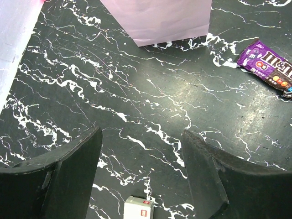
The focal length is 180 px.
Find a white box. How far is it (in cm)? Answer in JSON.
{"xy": [139, 210], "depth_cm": 35.2}
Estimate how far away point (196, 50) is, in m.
0.369
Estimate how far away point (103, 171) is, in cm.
41.5
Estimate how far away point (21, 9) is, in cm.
47.4
